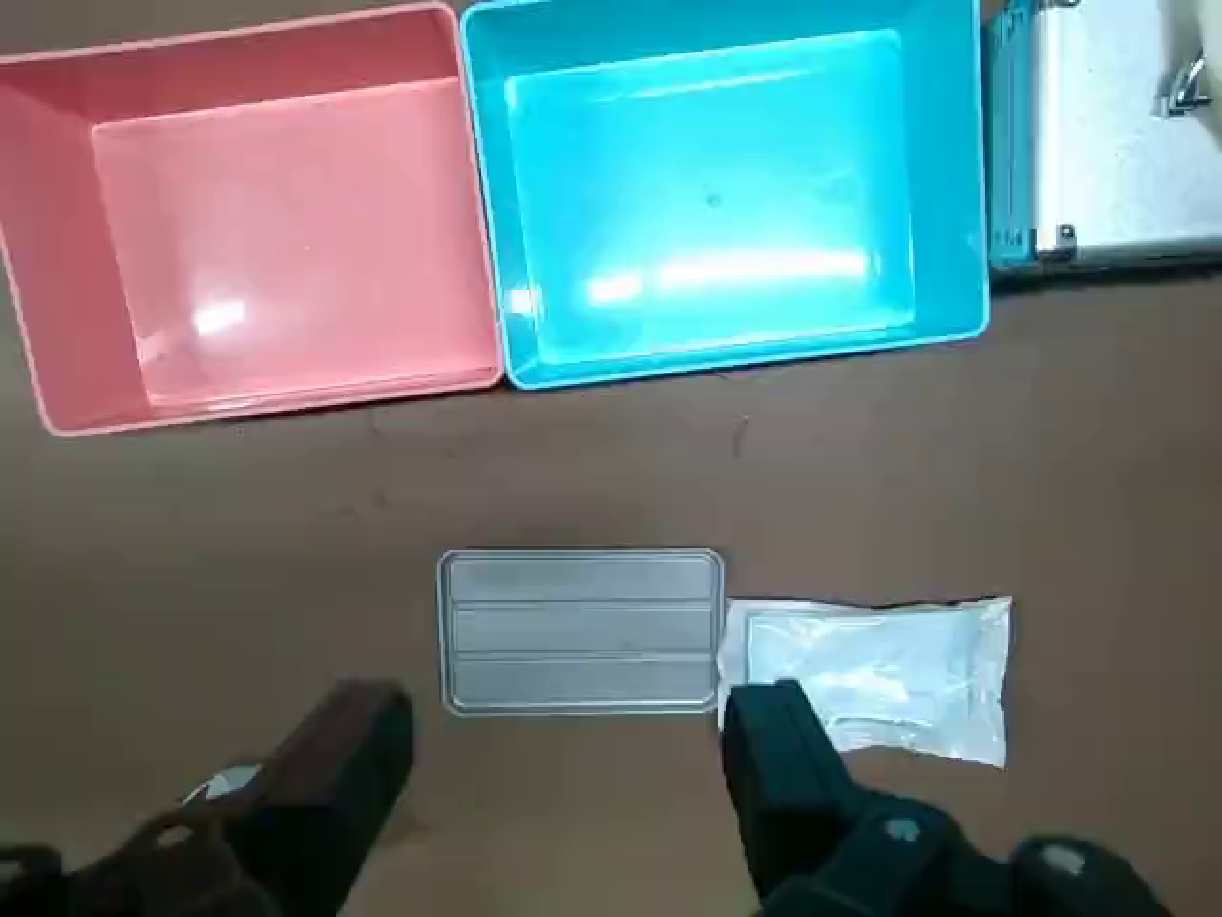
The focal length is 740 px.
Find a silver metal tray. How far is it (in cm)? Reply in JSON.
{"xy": [548, 631], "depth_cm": 62.1}
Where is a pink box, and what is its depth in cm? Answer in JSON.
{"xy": [243, 218], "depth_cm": 57.0}
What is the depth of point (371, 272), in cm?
57.6
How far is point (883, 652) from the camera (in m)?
0.598
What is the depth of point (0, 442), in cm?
60.2
